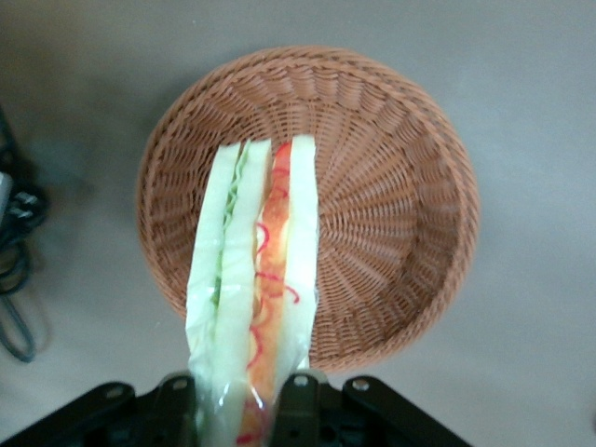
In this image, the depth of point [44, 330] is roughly forty-three centimetres.
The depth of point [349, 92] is twenty-nine centimetres.
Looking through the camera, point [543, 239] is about thirty-five centimetres away.
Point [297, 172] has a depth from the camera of sixteen centimetres.
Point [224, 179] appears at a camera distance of sixteen centimetres.
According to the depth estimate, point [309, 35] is thirty-one centimetres from the camera.
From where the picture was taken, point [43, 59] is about thirty-three centimetres away.
